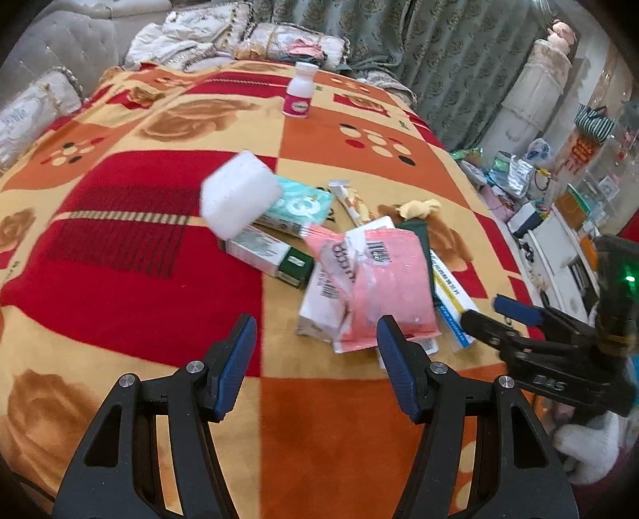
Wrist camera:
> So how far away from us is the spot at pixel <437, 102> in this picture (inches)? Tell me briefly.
The spot at pixel <437, 102> is at a depth of 64.2 in.
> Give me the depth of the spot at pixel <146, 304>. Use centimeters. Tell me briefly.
From the viewpoint of this photo, the spot at pixel <146, 304> is 14.8 cm away.
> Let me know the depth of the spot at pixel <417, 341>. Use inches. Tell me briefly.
Looking through the camera, the spot at pixel <417, 341> is about 6.1 in away.
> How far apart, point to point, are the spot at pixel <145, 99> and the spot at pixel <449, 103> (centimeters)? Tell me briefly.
distance from the spot at pixel <145, 99> to the spot at pixel <449, 103> is roughly 224.7 cm
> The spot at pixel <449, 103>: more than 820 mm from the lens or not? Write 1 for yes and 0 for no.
1
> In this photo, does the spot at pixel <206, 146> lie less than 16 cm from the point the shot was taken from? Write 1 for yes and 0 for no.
0
